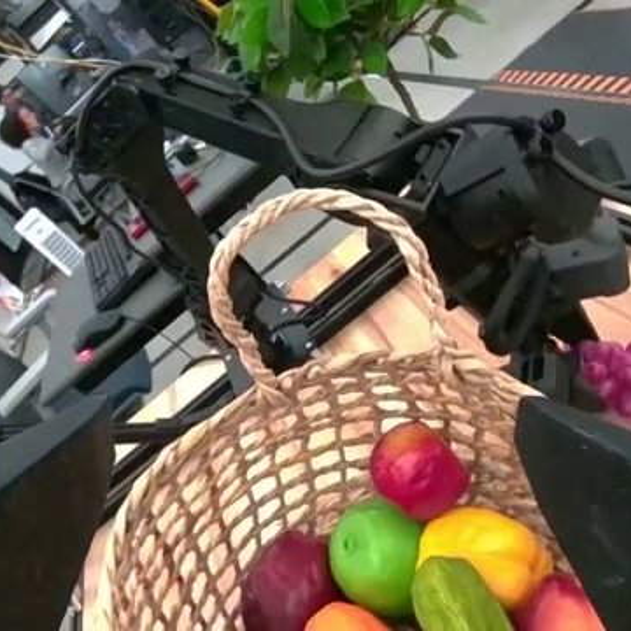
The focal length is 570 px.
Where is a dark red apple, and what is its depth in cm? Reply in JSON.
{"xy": [288, 581], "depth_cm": 39.9}
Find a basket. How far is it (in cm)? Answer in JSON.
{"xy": [262, 475], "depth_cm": 42.7}
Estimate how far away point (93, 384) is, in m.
1.058
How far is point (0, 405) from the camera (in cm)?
154.9
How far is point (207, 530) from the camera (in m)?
0.408
